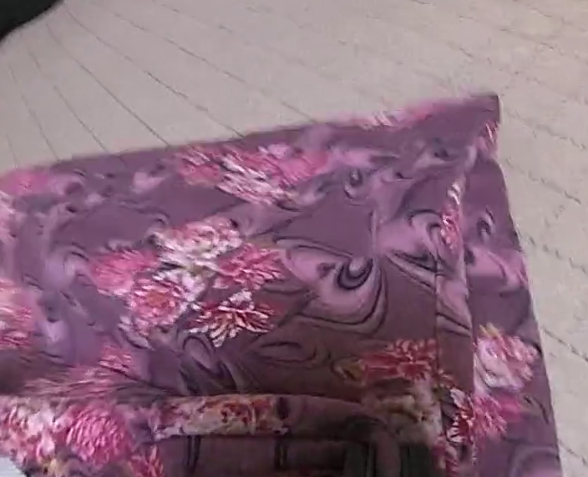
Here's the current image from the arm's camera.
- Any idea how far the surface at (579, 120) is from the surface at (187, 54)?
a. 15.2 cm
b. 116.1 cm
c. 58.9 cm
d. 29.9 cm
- d
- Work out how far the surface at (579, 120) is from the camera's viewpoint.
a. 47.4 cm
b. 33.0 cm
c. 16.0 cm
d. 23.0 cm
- d
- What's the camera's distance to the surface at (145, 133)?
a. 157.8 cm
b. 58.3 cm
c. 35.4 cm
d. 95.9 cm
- c
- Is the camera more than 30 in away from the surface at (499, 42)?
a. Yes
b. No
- b
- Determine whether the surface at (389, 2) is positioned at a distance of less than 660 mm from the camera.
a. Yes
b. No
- a
